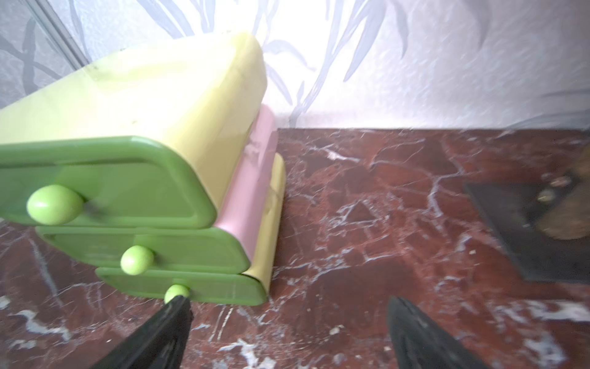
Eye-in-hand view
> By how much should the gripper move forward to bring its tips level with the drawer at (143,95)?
Estimated 10.7 cm.
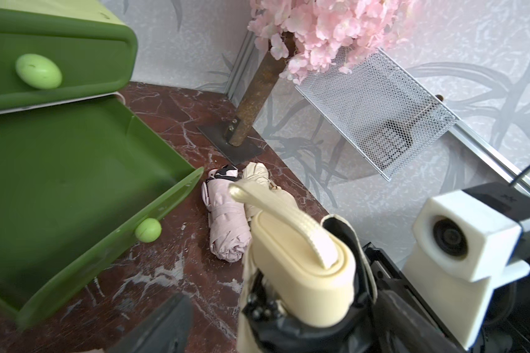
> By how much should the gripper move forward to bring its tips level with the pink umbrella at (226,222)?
Estimated 22.4 cm.
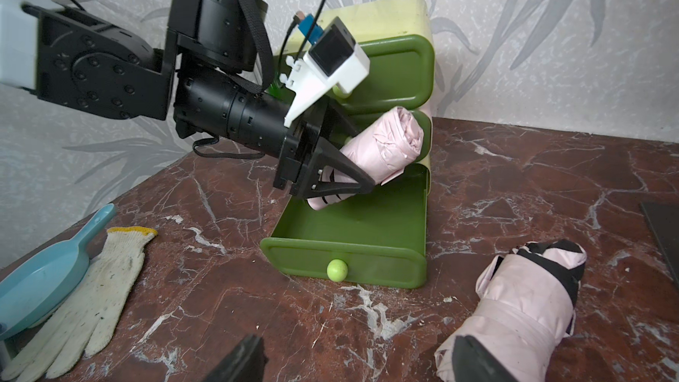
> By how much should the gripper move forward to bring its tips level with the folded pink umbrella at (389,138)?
Estimated 19.4 cm.
